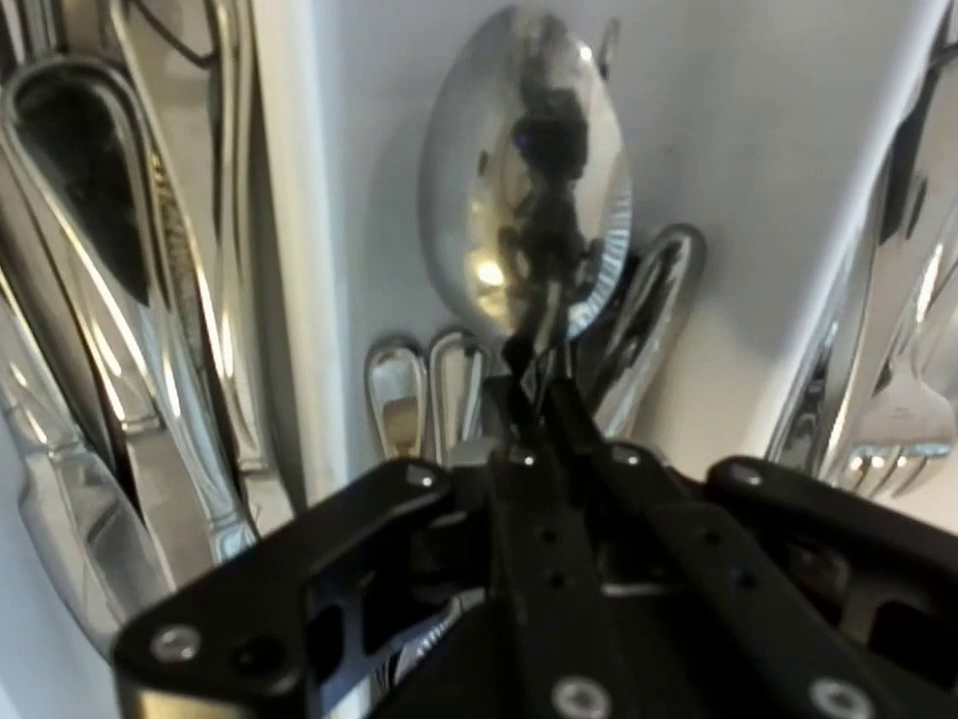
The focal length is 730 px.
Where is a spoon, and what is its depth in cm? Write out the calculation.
Position in the image: (526, 163)
Opposite edges: (420, 187), (631, 195)
Apparent span = sqrt((631 - 420)^2 + (195 - 187)^2) = 211 px
Real span ≈ 4.3 cm
Depth = focal length * real span / apparent span = 730 * 4.3 / 211 = 14.9 cm
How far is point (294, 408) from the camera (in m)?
0.17
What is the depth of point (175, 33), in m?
0.12
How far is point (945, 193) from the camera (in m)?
0.17
